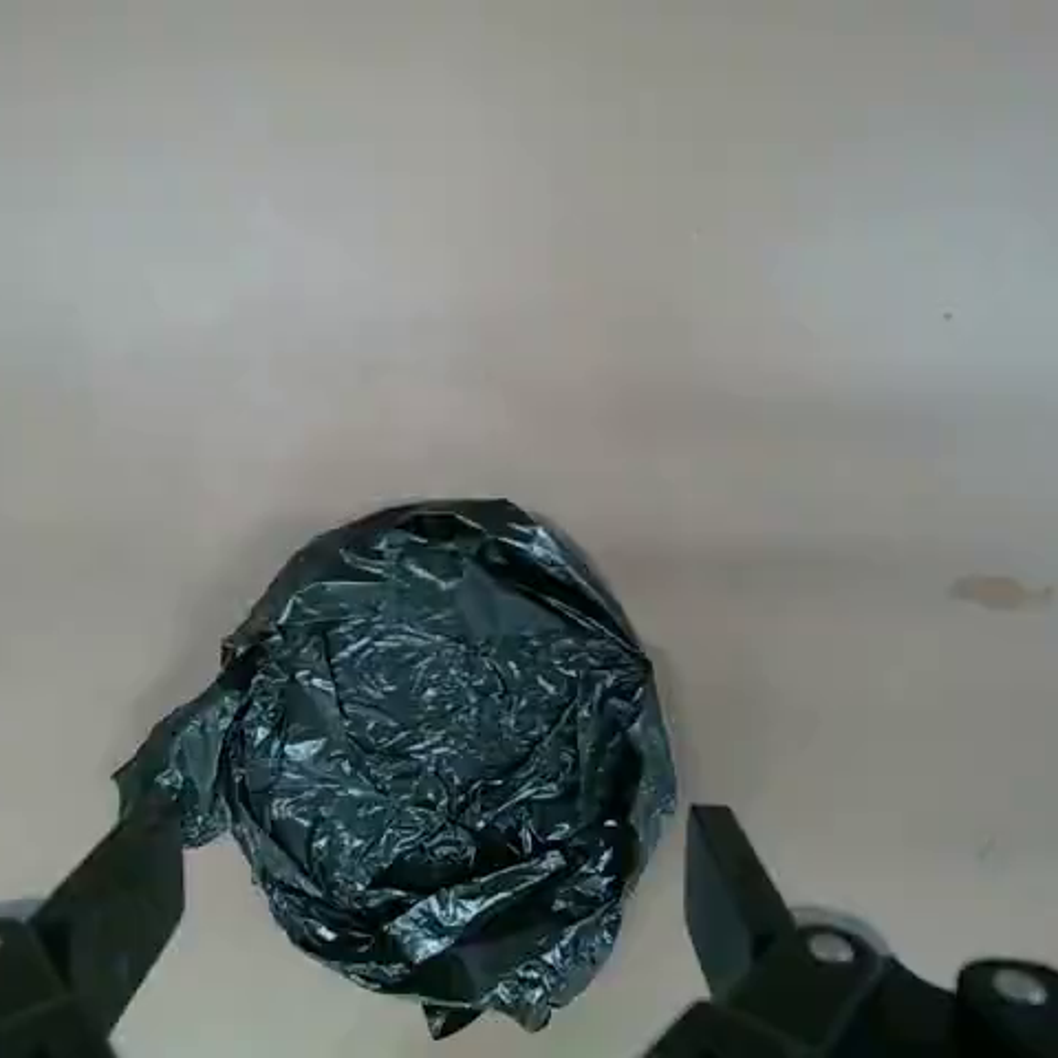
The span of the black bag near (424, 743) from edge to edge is 0.321 meters.
